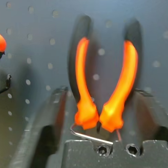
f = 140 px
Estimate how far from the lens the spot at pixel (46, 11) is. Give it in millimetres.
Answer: 139 millimetres
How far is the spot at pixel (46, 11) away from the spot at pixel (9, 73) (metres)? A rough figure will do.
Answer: 0.08 metres
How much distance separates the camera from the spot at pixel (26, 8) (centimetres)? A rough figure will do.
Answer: 14 centimetres
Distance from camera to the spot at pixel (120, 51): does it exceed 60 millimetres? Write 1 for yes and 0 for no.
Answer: 1
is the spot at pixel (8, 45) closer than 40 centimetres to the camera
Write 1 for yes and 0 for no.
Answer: 1
